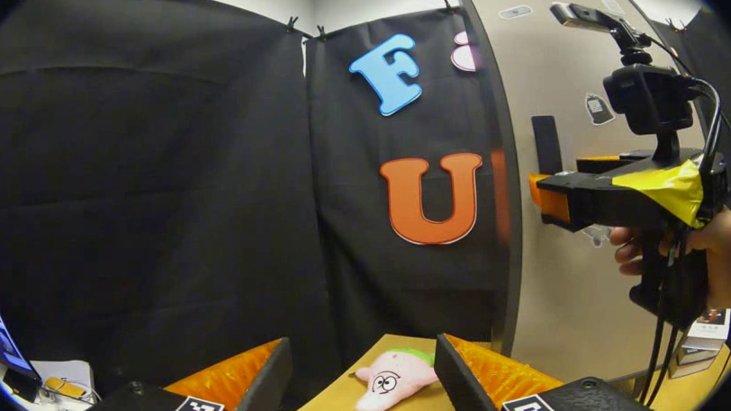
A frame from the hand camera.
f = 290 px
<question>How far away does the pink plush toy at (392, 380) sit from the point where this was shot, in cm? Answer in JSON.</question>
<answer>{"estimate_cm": 49.6}</answer>
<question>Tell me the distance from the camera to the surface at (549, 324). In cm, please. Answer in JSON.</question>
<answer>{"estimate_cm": 30.2}</answer>
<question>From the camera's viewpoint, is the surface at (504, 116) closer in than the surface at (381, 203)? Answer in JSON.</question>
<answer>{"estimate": true}</answer>
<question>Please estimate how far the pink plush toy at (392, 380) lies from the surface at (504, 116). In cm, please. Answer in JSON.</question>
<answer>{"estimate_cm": 58.5}</answer>
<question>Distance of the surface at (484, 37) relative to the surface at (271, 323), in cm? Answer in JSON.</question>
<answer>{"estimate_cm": 97.1}</answer>
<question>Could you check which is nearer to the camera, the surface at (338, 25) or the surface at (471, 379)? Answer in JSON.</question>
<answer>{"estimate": "surface at (471, 379)"}</answer>
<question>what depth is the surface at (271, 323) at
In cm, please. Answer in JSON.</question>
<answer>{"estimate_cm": 80.8}</answer>
